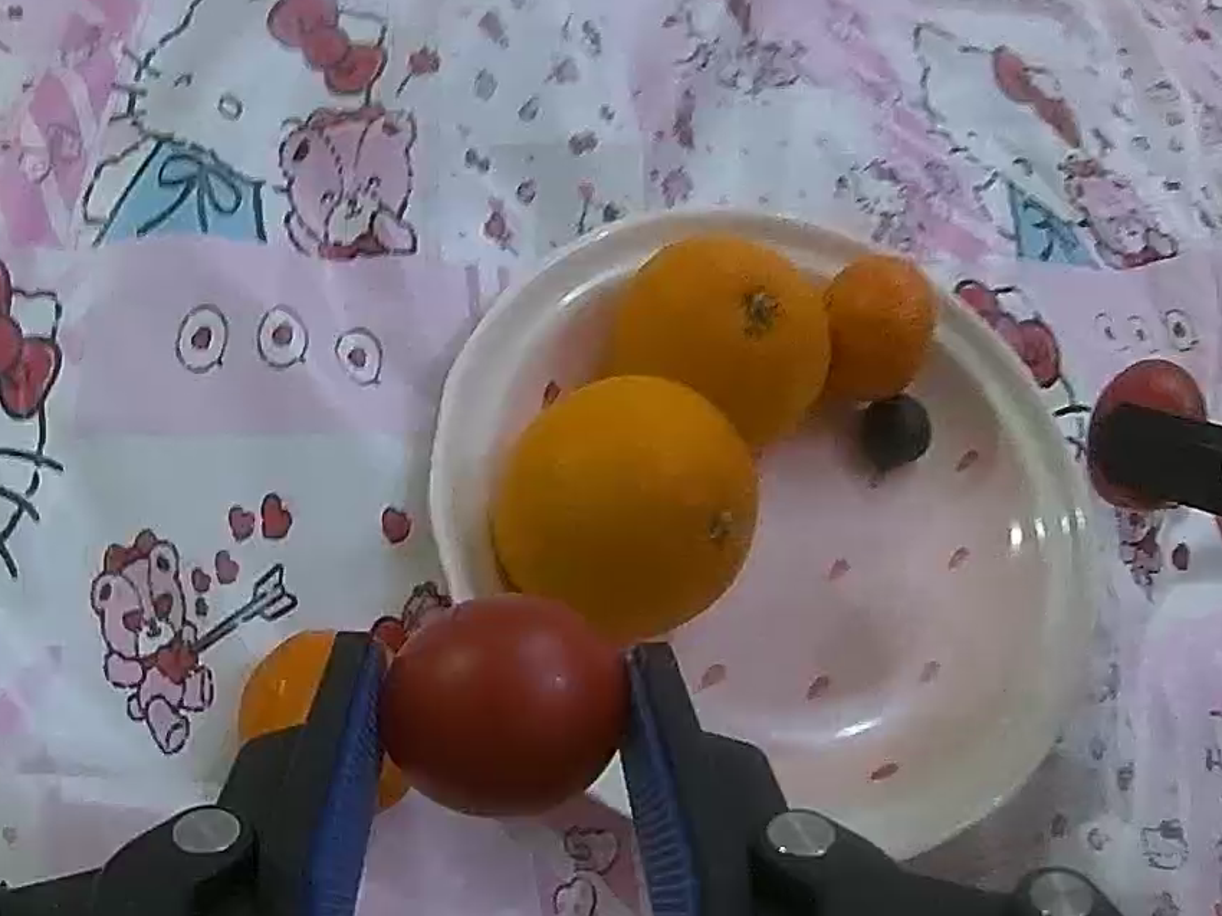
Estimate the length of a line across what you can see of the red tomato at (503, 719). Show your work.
Physical size ≈ 2.8 cm
Edge pixels: (496, 814), (514, 596)
Apparent size = √((514 − 496)² + (814 − 596)²) = 219 px
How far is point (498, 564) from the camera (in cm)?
21.4
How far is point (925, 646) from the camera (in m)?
0.236
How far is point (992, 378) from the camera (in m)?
0.259
